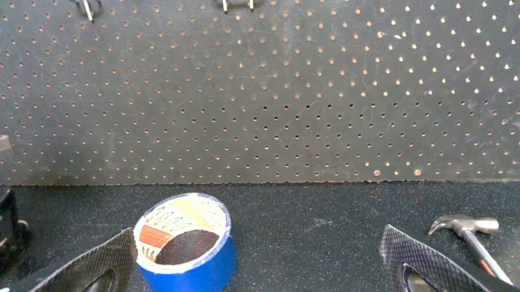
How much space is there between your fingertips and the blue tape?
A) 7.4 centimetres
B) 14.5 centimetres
B
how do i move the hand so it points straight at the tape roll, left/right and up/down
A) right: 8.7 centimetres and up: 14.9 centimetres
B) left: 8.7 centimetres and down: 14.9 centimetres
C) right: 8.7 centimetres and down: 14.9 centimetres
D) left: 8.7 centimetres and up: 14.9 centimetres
B
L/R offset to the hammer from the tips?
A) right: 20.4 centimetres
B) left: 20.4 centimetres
A
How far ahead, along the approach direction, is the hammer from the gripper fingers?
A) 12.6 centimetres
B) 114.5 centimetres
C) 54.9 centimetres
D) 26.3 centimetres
A
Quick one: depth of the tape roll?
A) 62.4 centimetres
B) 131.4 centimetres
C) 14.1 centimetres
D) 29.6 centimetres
D
